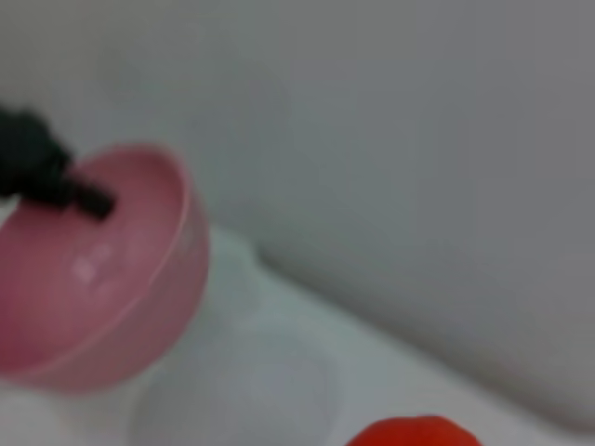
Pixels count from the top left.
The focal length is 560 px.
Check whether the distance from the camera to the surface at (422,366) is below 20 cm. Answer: no
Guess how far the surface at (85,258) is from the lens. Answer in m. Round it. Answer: 0.38 m
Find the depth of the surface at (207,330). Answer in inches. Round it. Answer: 19 in
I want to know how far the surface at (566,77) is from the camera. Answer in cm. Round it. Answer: 29 cm
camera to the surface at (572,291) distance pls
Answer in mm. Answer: 374 mm
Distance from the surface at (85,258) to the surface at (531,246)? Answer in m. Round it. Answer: 0.30 m
